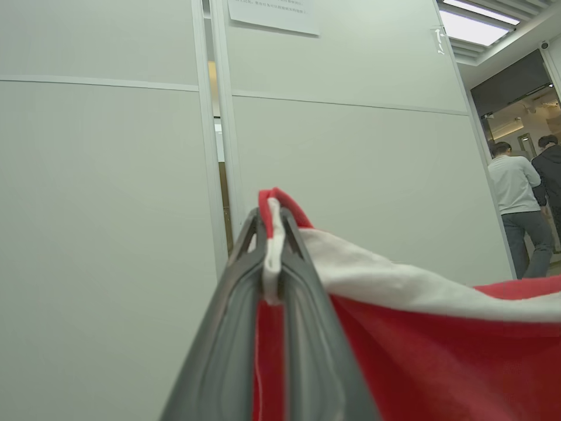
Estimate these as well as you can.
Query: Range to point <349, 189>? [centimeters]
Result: Point <349, 189> sits about 86.6 centimeters away.
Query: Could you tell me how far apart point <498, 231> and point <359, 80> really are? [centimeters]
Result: 74.8 centimeters or so.
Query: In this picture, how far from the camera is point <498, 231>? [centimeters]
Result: 107.9 centimeters, roughly.
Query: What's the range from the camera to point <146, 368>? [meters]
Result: Depth: 0.557 meters.
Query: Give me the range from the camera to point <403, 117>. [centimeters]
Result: Close to 102.6 centimeters.
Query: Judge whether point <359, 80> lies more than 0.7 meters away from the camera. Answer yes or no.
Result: yes
